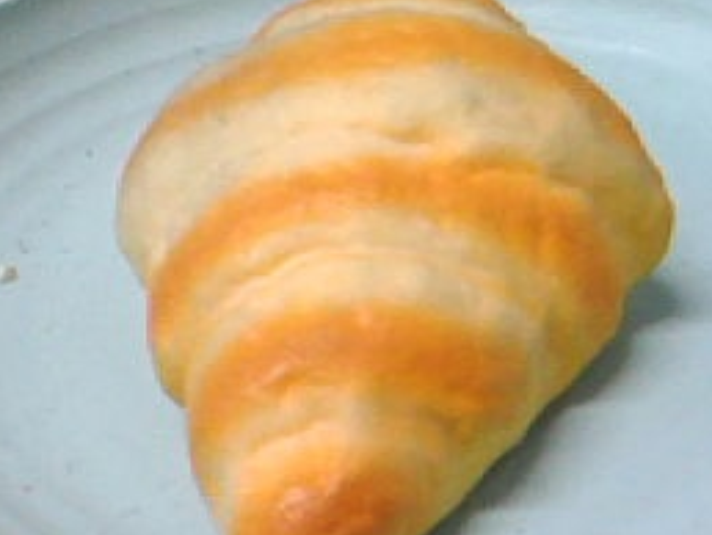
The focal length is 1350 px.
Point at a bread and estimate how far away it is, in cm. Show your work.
Pixel: (390, 219)
Opposite edges: (189, 426), (559, 55)
Size in the image = sqrt((559 - 189)^2 + (426 - 55)^2) = 524 px
Physical size: about 7.7 cm
Depth = focal length * physical size / size in the image = 1350 * 7.7 / 524 = 19.8 cm
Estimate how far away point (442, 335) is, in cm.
17.7
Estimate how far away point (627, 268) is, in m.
0.207
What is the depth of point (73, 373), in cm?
21.5
